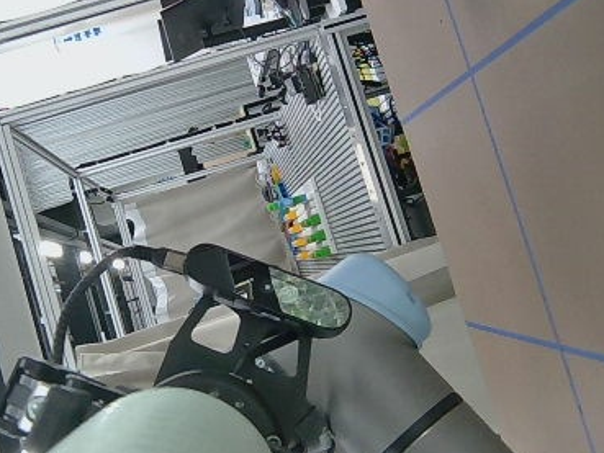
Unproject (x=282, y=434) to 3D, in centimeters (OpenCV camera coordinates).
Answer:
(-1.0, 10.4, 38.1)

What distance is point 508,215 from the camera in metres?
1.12

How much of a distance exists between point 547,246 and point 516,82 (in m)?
0.22

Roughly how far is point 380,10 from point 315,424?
107.2 centimetres

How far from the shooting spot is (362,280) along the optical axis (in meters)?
0.49

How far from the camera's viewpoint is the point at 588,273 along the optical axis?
36.95 inches

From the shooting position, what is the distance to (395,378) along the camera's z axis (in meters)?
0.45

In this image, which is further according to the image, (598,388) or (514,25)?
(598,388)

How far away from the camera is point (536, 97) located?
36.23 inches

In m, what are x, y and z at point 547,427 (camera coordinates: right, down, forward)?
(0.383, 0.316, 1.240)

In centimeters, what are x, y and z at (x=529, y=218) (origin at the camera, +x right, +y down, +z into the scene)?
(30.5, -1.2, 105.2)

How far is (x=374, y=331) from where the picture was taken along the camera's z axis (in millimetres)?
463

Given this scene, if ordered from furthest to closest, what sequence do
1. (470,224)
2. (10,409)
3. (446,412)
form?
(470,224), (446,412), (10,409)

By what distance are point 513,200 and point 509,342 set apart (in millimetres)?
306

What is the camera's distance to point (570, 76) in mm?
831

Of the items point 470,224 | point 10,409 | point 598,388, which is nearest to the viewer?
point 10,409

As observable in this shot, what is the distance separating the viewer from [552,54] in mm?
850

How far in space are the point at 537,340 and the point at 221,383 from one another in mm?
879

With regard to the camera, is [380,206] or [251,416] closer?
[251,416]

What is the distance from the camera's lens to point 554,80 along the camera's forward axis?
0.87 meters

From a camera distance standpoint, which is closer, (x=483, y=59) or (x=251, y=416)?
(x=251, y=416)

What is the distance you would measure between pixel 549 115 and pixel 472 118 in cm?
23.2

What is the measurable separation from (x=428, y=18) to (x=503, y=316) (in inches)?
19.55
